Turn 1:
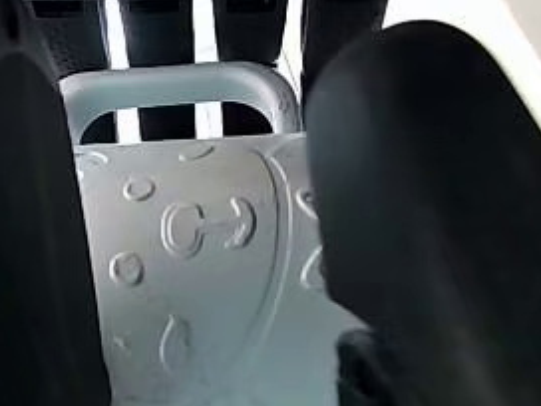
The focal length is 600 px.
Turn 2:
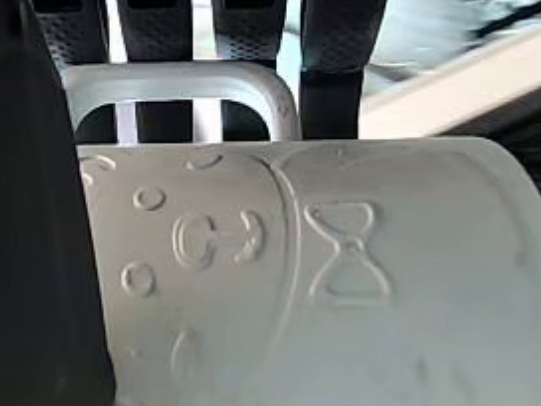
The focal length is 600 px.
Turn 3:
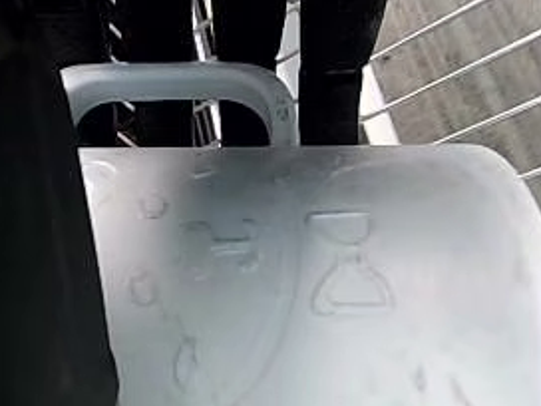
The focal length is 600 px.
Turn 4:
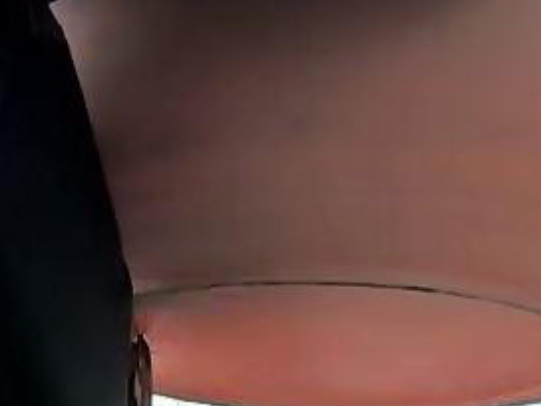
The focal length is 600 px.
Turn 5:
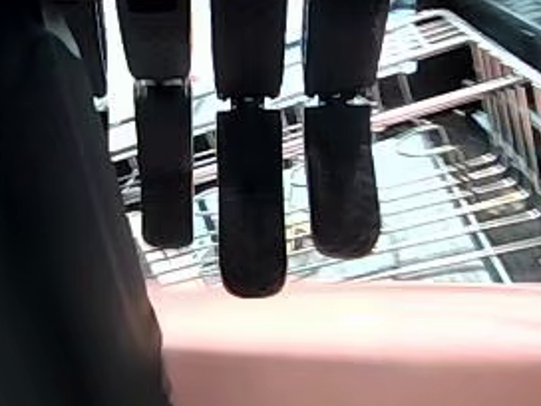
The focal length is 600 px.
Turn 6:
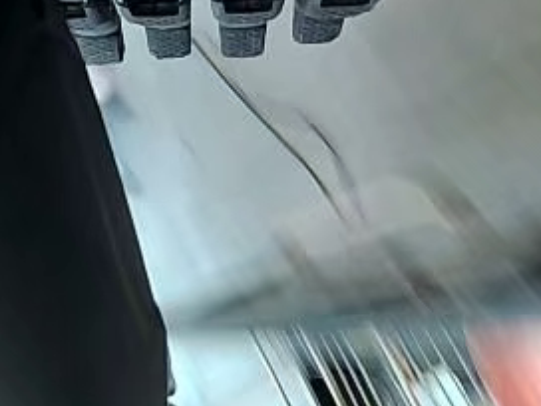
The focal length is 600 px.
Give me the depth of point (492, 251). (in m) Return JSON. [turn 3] {"value_m": 0.095}
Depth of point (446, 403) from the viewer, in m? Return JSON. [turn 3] {"value_m": 0.088}
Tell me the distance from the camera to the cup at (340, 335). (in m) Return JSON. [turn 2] {"value_m": 0.081}
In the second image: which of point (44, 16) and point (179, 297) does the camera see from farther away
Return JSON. {"value": "point (44, 16)"}
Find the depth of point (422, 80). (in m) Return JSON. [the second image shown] {"value_m": 0.662}
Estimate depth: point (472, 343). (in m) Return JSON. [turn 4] {"value_m": 0.159}
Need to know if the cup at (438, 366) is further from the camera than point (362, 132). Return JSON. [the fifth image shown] {"value": true}
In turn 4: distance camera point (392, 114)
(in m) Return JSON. {"value_m": 0.075}
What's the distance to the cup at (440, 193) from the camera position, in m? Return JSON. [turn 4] {"value_m": 0.079}
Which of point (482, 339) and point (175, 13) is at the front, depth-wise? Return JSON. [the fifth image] {"value": "point (175, 13)"}
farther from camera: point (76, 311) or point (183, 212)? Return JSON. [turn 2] {"value": "point (183, 212)"}
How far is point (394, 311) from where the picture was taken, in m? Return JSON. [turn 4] {"value_m": 0.161}
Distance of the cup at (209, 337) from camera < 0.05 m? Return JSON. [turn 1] {"value": false}
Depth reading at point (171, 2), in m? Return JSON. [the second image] {"value_m": 0.113}
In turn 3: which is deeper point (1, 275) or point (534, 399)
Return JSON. {"value": "point (534, 399)"}
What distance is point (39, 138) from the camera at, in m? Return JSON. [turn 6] {"value_m": 0.055}
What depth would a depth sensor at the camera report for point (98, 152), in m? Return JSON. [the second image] {"value_m": 0.098}
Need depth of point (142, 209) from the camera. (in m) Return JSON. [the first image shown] {"value_m": 0.089}
